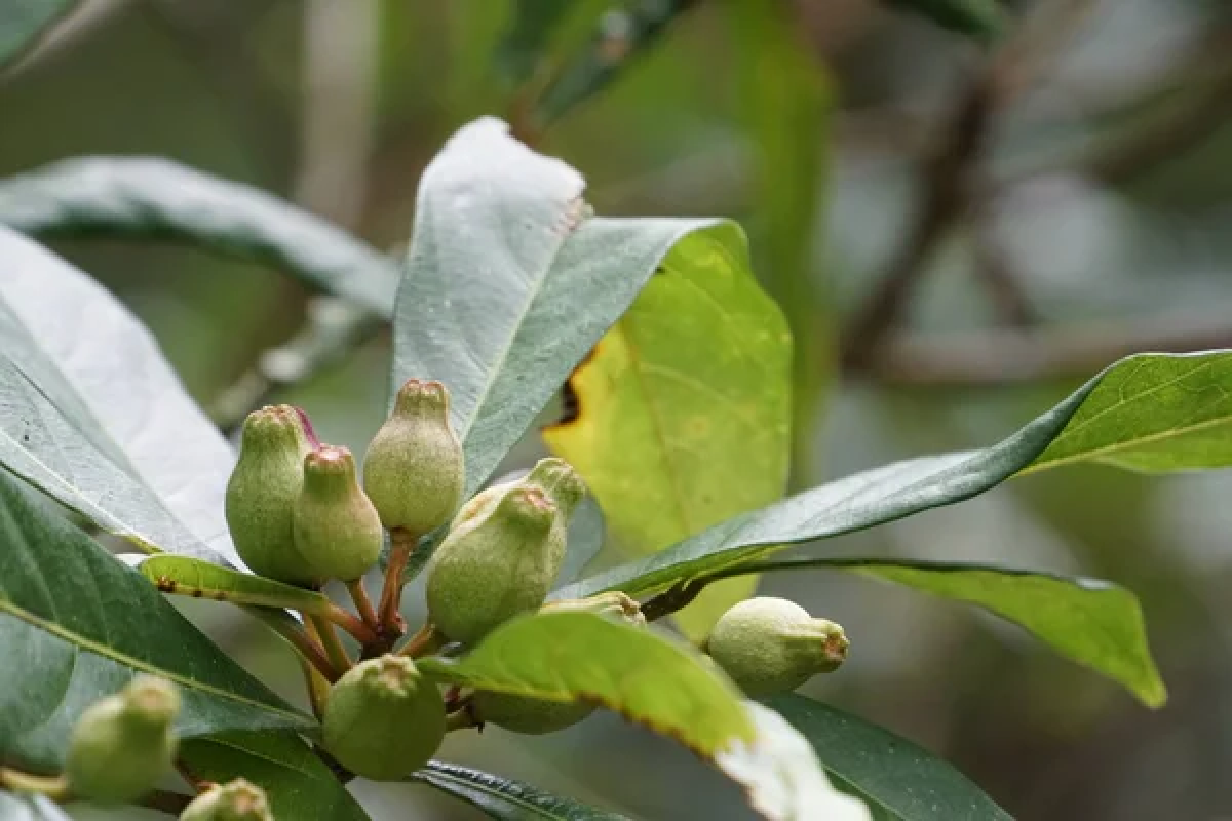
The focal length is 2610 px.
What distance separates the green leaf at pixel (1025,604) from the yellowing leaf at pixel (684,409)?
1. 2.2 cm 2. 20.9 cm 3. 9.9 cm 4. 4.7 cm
4
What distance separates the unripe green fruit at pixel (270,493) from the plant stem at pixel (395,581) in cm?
1.4 cm
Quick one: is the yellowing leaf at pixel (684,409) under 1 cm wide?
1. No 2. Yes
1
